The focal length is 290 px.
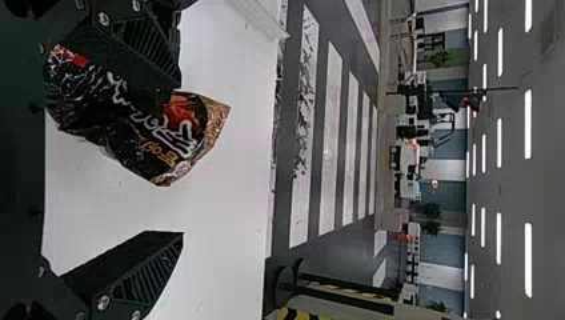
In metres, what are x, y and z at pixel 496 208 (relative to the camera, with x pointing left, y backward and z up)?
(-5.460, -7.484, -1.302)

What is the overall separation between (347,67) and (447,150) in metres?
11.55

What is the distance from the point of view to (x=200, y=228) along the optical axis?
50.6 cm

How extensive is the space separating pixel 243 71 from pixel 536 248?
6.09 meters

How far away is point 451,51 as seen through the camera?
42.794 ft

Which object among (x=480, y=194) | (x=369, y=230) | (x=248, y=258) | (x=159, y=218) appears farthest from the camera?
(x=480, y=194)

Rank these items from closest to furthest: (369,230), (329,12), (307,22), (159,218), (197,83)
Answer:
(159,218) → (197,83) → (307,22) → (329,12) → (369,230)

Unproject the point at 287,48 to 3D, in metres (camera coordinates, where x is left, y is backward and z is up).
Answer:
(-0.001, -2.438, 0.929)

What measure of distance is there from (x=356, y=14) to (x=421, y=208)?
11.54 m

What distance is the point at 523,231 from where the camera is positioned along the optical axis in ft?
17.68

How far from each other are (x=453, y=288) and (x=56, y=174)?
15.59 meters

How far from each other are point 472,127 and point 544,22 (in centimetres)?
779.1

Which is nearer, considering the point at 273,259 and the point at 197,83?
the point at 197,83

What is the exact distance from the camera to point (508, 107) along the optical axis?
6586mm

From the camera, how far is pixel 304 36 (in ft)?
8.96

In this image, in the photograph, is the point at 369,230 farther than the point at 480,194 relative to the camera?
No

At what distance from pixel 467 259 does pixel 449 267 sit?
1116 mm

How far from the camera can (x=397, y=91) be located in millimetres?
6591

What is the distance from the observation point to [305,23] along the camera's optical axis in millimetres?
2765

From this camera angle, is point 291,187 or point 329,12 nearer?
point 291,187

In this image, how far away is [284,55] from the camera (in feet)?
7.84

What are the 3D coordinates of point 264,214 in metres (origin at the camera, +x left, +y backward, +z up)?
(0.054, -0.697, -0.133)

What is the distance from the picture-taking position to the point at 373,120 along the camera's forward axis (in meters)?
5.97
